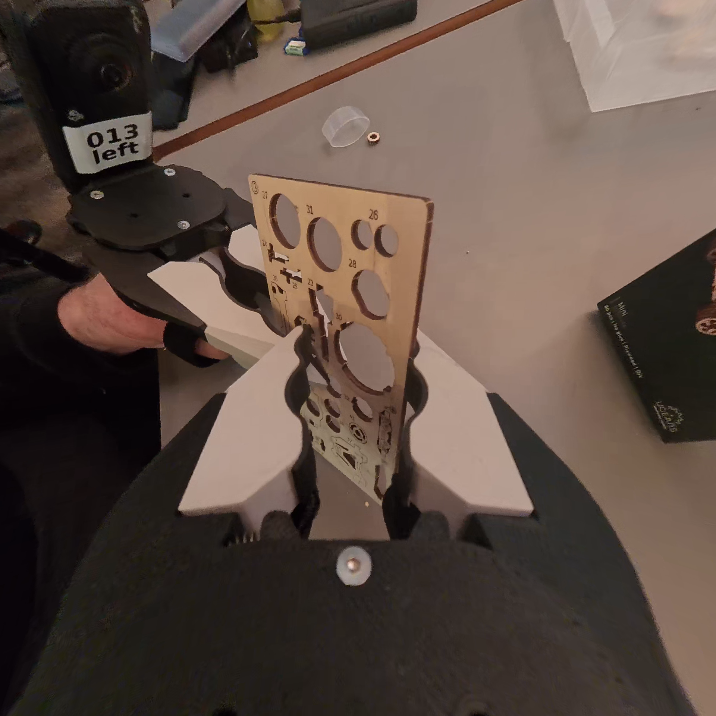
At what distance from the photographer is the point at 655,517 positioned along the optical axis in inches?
6.69

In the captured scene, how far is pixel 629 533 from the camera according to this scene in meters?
0.17

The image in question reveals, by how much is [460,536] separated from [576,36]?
0.39m

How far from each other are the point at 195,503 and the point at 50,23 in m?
0.16

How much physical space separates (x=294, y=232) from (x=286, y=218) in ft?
0.07

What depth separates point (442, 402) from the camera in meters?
0.09

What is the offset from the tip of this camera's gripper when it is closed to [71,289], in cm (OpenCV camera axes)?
(-21.3, -3.6, 7.0)

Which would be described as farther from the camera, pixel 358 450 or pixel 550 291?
pixel 550 291

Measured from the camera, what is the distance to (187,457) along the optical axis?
0.07m

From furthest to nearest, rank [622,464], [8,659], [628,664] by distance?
[8,659] > [622,464] > [628,664]

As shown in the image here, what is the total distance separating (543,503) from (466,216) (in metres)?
0.25

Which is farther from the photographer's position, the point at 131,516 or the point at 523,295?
the point at 523,295

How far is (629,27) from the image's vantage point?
20.3cm

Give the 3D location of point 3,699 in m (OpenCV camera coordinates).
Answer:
(-0.234, 0.226, 0.199)

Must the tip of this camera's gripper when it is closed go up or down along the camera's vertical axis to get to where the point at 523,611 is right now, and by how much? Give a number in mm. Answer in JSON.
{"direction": "down", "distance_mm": 52}

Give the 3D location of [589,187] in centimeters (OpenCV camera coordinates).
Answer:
(18.6, -13.7, 24.1)

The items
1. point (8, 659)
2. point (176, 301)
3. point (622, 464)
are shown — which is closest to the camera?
point (176, 301)

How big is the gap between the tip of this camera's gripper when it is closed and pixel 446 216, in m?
0.17

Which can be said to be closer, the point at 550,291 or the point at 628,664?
the point at 628,664

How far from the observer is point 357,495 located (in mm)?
205

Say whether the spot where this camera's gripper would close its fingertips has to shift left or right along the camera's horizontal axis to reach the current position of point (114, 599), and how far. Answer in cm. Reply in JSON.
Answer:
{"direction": "left", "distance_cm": 4.0}

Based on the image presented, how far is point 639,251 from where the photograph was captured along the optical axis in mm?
217

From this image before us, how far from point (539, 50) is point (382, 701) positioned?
465mm

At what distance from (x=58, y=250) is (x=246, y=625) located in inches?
81.95

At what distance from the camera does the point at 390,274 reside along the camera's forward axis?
0.10m

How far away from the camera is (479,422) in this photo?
0.08 m

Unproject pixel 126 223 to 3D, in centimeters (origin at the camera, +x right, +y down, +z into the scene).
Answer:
(-11.7, -6.8, 15.2)
